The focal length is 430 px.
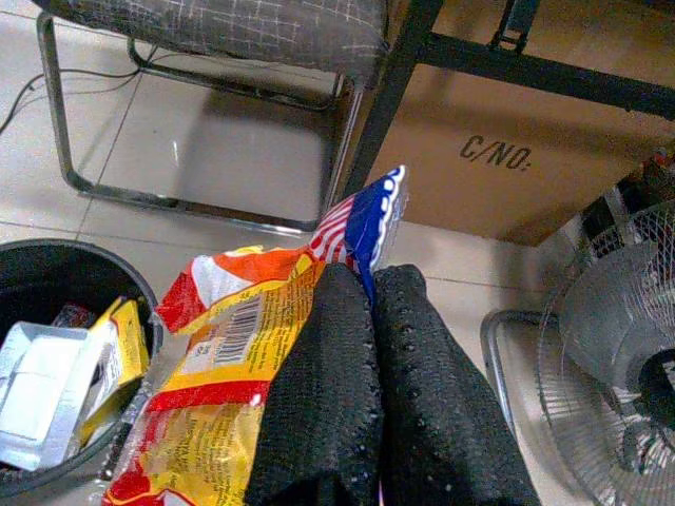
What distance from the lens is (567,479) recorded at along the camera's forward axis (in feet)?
2.44

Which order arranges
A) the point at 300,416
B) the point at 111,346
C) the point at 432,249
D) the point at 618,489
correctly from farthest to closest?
the point at 432,249 → the point at 618,489 → the point at 111,346 → the point at 300,416

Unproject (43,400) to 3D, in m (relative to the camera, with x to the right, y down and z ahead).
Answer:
(-0.330, 0.173, 0.476)

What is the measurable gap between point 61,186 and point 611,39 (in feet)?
2.97

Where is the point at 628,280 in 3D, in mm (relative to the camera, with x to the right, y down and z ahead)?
(404, 50, 601)

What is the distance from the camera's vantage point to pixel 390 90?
1.490 feet

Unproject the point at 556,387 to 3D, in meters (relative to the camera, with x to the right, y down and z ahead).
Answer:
(0.400, 0.263, 0.792)

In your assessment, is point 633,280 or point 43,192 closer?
point 633,280

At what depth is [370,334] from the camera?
69mm

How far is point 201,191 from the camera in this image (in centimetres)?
86.6

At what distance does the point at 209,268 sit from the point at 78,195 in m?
0.77

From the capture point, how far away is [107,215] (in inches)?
31.09

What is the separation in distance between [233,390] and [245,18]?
47.2cm

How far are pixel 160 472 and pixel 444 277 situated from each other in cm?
82.6

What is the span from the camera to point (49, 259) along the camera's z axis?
49.7 centimetres

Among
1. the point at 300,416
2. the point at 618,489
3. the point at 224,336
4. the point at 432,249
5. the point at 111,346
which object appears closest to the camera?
the point at 300,416

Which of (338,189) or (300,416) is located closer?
(300,416)

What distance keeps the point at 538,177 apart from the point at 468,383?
0.82 m

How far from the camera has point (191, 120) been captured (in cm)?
94.1

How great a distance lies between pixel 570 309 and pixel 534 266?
0.949 ft

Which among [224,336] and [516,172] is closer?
[224,336]

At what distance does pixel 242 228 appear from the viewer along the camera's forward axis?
2.773ft

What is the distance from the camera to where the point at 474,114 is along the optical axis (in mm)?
661
